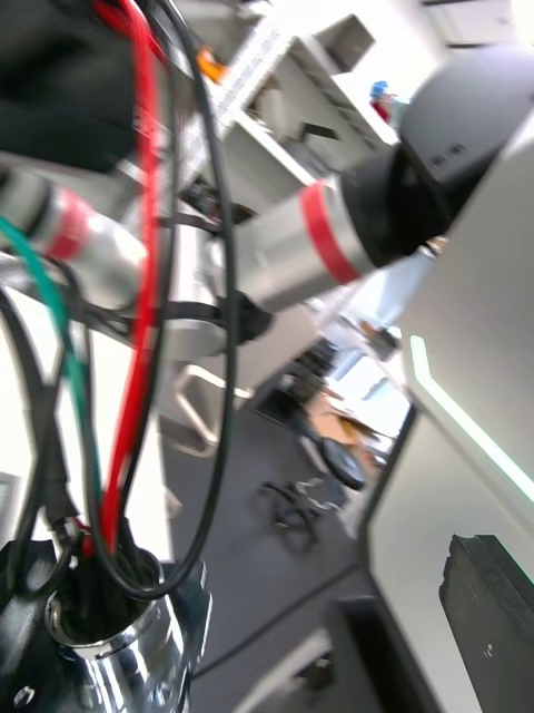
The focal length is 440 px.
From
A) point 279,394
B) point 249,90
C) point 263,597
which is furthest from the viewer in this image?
point 279,394

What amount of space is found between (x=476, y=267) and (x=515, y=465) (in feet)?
0.274

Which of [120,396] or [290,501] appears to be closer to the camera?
[120,396]

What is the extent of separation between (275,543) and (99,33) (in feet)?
6.475

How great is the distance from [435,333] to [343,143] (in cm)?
232.2

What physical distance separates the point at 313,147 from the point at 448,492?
232.6cm

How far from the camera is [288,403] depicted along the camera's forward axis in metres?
2.830

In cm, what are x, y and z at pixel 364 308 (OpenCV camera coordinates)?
(55.9, -26.0, 242.0)

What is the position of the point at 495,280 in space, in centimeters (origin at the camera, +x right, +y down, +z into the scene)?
(9.6, -3.1, 17.9)

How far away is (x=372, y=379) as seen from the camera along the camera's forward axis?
2.744 m

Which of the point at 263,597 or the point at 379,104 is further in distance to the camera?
the point at 379,104

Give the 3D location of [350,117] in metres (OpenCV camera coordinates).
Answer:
(0.435, -1.178, 2.149)

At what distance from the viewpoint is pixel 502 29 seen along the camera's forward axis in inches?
83.35

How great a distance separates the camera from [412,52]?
2.157 m

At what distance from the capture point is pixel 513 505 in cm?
16.0

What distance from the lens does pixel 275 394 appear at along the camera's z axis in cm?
282.6

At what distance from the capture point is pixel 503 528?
0.559 feet

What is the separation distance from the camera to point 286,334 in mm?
1401

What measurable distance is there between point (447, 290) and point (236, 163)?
2.582 m

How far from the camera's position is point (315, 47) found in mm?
1907

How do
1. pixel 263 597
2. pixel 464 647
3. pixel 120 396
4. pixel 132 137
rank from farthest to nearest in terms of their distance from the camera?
1. pixel 263 597
2. pixel 120 396
3. pixel 132 137
4. pixel 464 647

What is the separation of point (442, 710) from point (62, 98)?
298 millimetres
